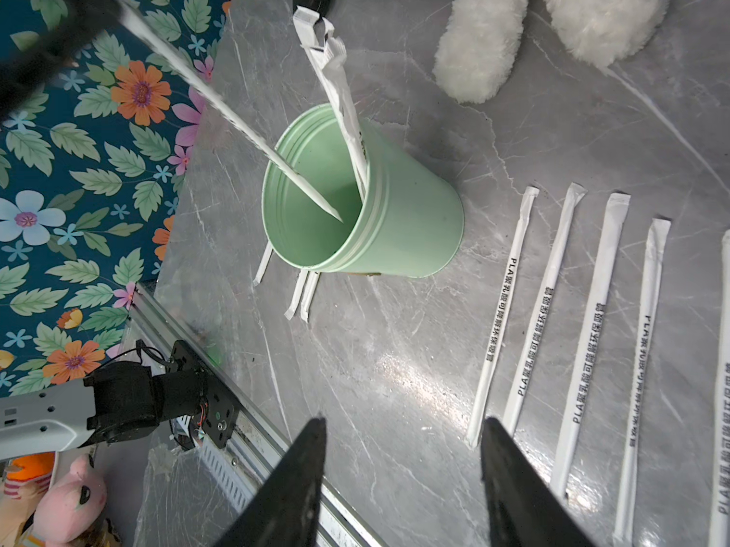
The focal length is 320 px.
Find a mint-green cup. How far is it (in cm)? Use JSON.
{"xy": [398, 234], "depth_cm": 23.2}
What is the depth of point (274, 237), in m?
0.24
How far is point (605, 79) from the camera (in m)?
0.27
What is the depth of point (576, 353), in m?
0.26
